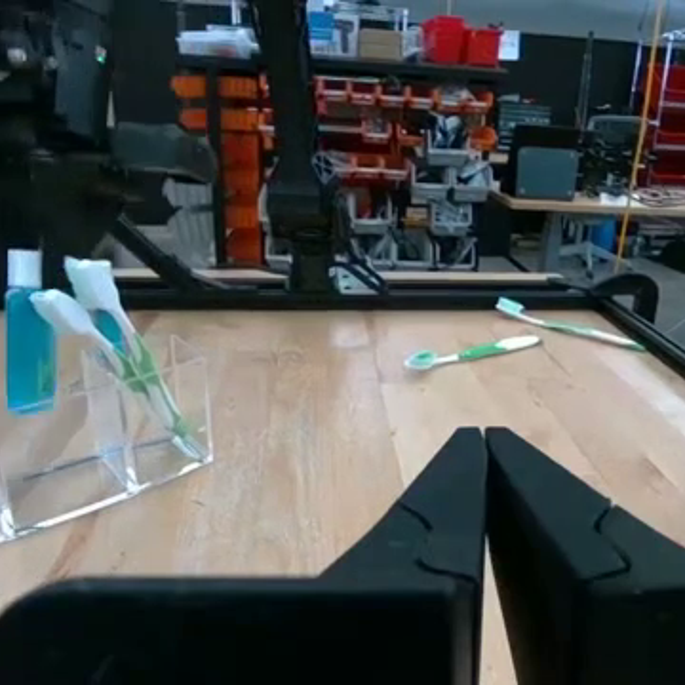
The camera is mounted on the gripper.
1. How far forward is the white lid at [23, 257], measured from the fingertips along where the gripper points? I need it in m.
roughly 0.227 metres
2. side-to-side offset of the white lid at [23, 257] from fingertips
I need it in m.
0.224 metres left
